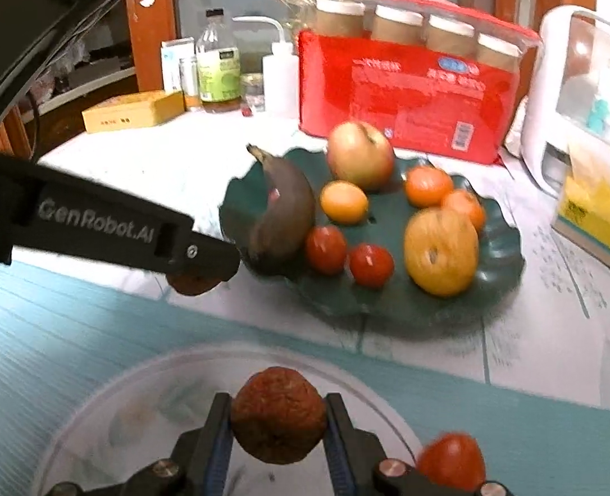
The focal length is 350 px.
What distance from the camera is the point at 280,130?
48.4cm

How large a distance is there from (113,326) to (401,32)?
41.2 centimetres

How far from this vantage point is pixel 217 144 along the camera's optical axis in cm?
43.5

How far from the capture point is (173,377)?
0.16 m

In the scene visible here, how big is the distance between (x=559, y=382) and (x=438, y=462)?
12.4 centimetres

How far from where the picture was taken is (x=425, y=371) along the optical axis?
17.3cm

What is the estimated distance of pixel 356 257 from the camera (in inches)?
8.27

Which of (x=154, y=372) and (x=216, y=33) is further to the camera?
(x=216, y=33)

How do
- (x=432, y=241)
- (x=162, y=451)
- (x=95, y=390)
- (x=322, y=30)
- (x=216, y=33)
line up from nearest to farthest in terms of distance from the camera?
1. (x=162, y=451)
2. (x=95, y=390)
3. (x=432, y=241)
4. (x=322, y=30)
5. (x=216, y=33)

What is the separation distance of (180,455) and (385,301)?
0.504 feet

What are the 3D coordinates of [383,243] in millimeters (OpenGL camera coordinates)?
(58, 4, -252)

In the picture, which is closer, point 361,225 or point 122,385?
point 122,385

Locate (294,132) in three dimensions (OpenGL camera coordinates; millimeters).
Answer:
(-13, 168, -476)

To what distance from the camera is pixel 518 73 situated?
1.124 ft

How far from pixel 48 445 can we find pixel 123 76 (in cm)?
181.6

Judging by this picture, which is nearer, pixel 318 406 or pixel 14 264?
pixel 318 406

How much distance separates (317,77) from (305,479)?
0.41 meters

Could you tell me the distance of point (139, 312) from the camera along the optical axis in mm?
199

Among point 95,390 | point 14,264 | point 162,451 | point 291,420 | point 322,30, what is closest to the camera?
point 291,420

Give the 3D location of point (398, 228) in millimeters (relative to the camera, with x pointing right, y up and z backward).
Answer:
(75, 17, -269)

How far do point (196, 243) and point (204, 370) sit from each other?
75 millimetres

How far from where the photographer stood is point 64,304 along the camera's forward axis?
20.1 cm

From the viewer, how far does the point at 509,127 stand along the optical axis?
52.4 cm
